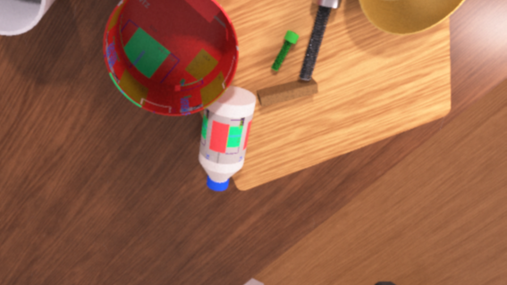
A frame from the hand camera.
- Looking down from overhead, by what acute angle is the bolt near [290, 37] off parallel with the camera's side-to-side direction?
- approximately 63 deg
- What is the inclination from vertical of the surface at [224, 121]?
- approximately 75 deg
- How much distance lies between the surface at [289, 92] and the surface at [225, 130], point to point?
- approximately 9.3 cm
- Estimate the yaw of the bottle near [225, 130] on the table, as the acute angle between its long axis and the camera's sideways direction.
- approximately 80 deg
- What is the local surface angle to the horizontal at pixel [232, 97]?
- approximately 90 deg
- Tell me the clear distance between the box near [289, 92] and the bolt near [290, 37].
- approximately 2.2 cm
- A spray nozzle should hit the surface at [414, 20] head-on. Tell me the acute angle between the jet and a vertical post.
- approximately 59 deg
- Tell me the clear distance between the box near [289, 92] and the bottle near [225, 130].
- approximately 0.7 cm
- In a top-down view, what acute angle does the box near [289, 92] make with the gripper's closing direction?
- approximately 13 deg
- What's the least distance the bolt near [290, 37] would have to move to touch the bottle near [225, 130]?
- approximately 3.8 cm
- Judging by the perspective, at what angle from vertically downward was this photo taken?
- approximately 33 deg
